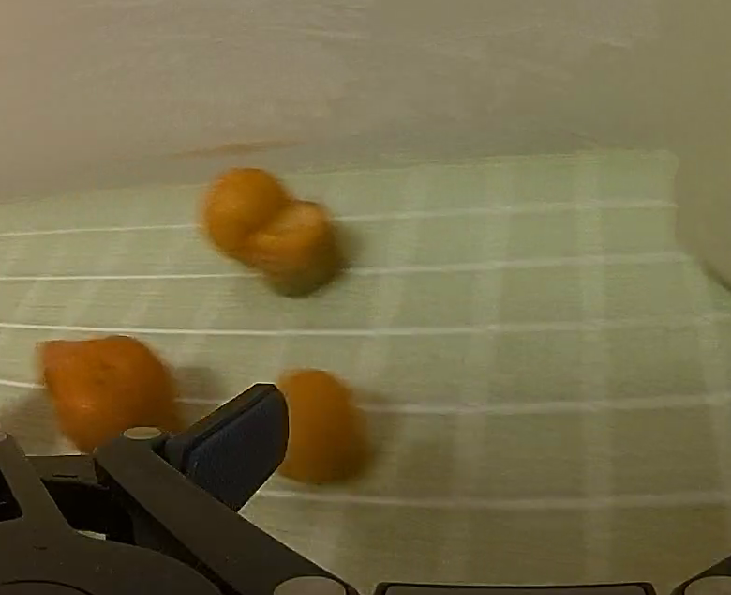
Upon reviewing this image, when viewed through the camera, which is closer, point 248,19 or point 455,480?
point 455,480

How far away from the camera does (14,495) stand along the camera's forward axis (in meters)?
0.078

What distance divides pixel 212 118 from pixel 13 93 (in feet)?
0.467

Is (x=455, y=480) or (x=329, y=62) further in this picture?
(x=329, y=62)

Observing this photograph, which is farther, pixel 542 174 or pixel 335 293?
pixel 542 174

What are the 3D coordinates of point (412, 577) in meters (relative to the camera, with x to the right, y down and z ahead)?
(0.010, 0.074, 0.175)

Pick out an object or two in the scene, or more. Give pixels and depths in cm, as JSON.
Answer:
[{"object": "small orange fruit", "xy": [320, 424], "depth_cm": 19.1}]

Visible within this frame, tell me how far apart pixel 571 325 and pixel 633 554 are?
87 millimetres

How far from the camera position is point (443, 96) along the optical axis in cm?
32.1

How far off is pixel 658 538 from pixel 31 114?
1.312ft

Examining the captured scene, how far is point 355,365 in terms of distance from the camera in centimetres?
23.8

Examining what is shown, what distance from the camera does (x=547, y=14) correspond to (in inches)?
11.10

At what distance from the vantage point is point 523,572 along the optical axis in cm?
16.8

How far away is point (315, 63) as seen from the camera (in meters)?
0.326

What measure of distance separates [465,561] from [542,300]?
10.1 centimetres

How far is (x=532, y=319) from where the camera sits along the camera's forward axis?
0.234m

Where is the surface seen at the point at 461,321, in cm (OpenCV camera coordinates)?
(3.3, 0.8, 24.1)

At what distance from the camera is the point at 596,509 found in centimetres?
17.5
